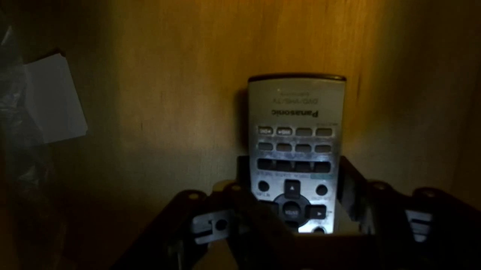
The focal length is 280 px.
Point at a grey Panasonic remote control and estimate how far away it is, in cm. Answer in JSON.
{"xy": [296, 100], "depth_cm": 14.3}
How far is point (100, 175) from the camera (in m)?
0.211
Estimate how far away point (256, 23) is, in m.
0.168
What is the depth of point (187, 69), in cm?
18.0
